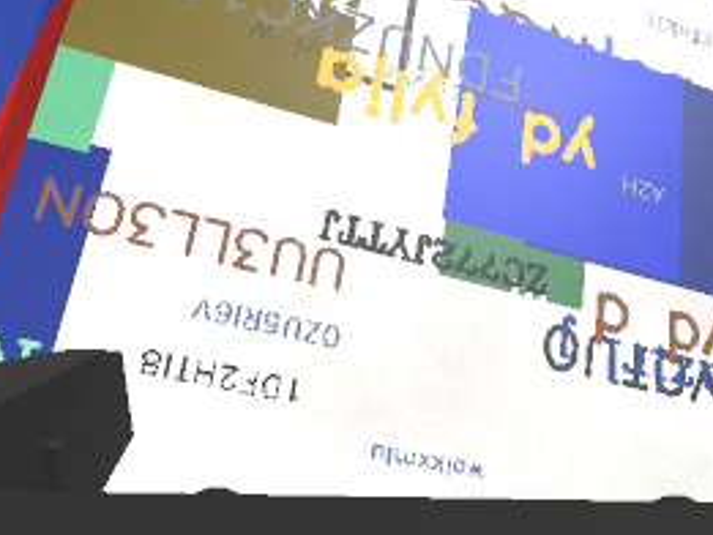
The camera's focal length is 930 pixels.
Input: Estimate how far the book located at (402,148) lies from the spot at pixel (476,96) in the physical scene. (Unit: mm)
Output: 21
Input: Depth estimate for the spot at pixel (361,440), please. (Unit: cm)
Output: 15.9
